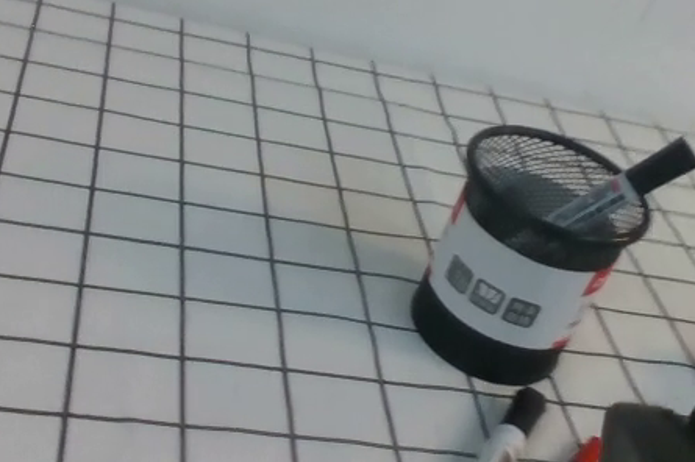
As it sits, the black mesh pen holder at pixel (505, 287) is 97 millimeters tall.
